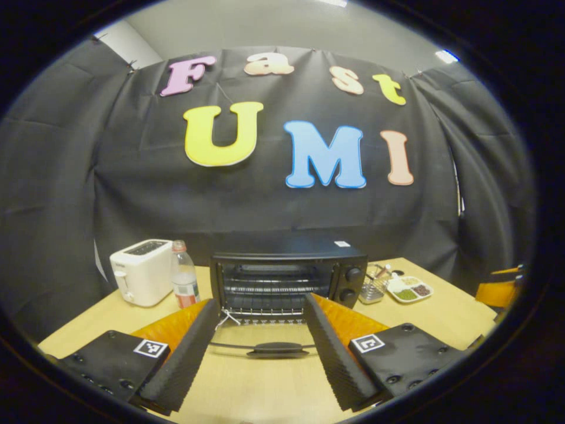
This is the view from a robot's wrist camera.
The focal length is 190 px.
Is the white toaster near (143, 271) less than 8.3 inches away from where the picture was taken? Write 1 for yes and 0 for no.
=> 0
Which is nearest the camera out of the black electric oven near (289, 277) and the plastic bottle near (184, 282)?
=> the plastic bottle
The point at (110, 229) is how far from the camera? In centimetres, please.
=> 63 centimetres
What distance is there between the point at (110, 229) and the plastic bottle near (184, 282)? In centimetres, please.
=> 67 centimetres
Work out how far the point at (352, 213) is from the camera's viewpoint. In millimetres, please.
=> 789 millimetres
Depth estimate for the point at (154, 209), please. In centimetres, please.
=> 68 centimetres
